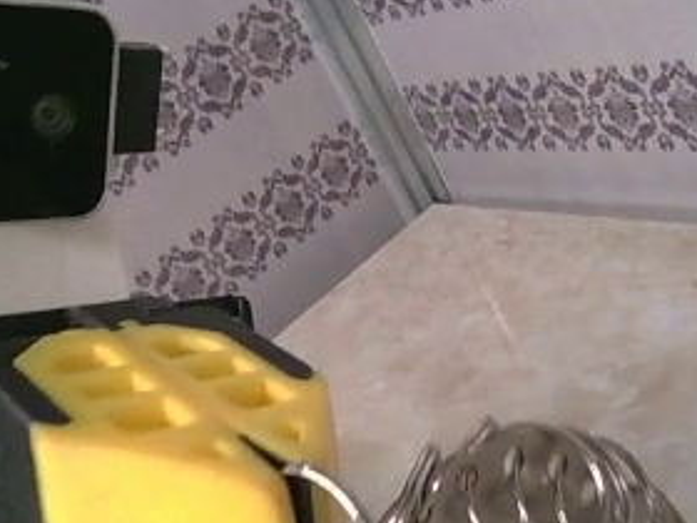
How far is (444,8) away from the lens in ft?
2.63

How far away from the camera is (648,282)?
2.099ft

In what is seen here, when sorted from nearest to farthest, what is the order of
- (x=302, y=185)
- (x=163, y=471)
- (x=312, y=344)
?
(x=163, y=471) → (x=312, y=344) → (x=302, y=185)

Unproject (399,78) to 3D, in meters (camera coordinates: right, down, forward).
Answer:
(0.048, -0.168, 0.909)

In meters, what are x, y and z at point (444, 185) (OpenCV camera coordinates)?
(0.094, -0.074, 0.957)

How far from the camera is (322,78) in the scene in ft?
3.00

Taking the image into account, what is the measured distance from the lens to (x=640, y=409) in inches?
21.20

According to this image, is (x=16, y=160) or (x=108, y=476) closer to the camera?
(x=108, y=476)

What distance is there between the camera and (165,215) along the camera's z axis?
84.6 centimetres

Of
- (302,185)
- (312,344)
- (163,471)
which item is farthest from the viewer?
(302,185)

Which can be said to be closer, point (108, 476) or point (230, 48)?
point (108, 476)

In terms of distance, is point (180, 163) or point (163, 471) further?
point (180, 163)

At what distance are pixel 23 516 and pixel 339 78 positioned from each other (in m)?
0.80

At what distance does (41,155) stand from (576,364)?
0.47 metres

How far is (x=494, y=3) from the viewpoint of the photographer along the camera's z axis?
0.75 m

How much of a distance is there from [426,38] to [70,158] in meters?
0.68

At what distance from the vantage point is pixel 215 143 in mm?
864

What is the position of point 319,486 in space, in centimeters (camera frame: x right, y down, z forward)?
(-0.4, 3.1, 13.6)

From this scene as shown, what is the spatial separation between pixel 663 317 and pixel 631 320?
0.02m

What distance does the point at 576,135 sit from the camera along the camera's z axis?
770 mm

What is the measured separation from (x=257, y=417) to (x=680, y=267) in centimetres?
53.7

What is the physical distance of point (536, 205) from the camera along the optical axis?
86.0 cm

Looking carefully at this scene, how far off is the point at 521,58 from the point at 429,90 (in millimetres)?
133
